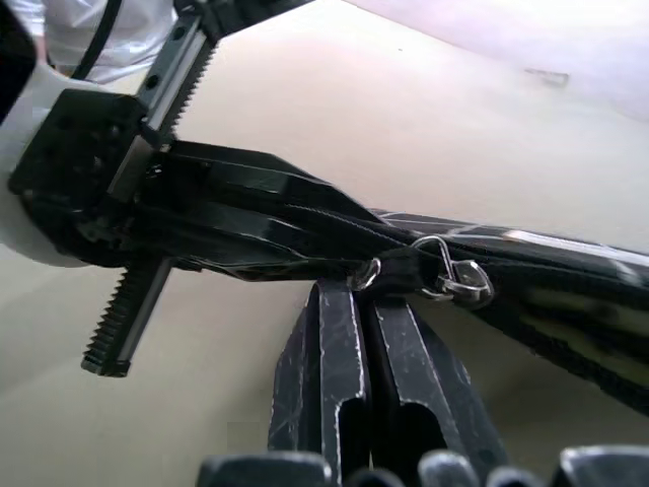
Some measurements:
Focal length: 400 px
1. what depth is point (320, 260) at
approximately 9.6 cm
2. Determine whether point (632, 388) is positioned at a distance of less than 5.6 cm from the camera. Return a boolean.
false
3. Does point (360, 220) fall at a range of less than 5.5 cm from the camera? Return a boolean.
false
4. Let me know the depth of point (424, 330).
approximately 7.2 cm
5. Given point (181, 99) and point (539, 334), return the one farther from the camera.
point (181, 99)
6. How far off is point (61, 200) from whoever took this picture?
approximately 10.3 cm
